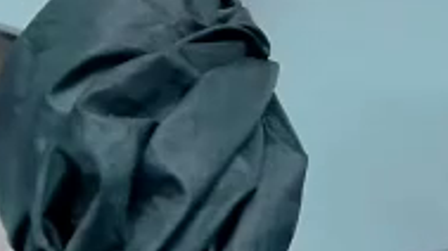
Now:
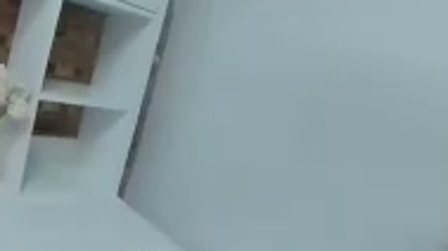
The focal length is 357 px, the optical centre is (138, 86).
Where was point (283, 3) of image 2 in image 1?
[309, 75]
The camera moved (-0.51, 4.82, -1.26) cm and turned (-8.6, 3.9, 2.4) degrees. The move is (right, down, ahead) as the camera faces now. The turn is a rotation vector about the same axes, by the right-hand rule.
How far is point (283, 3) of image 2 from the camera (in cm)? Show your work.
Same point in image 1: (309, 75)
Lens distortion: too large to triangulate
Depth by eye ≈ 99.9 cm
